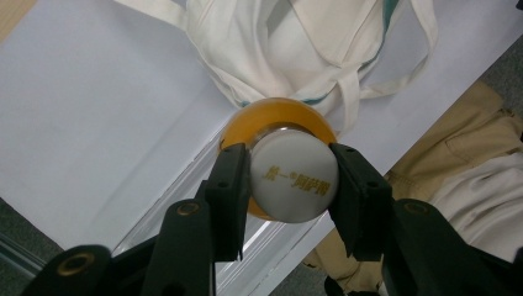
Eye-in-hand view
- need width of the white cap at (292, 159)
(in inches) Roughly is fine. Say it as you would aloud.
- one inch
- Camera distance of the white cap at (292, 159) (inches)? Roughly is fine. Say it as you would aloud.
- three inches
